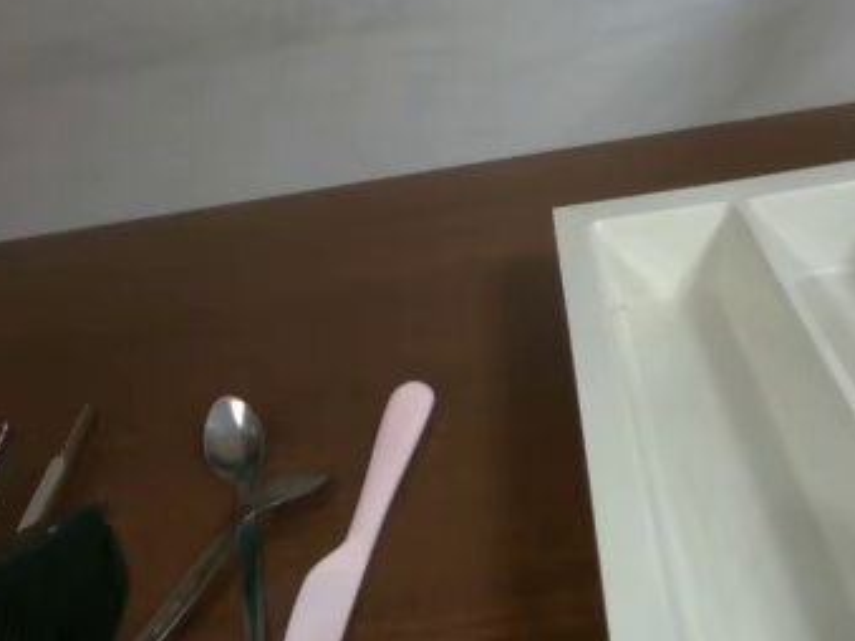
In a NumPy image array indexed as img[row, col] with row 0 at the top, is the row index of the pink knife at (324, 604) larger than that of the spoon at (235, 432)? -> yes
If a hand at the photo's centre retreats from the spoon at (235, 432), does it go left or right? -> right
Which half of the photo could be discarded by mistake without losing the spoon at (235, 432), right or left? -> right
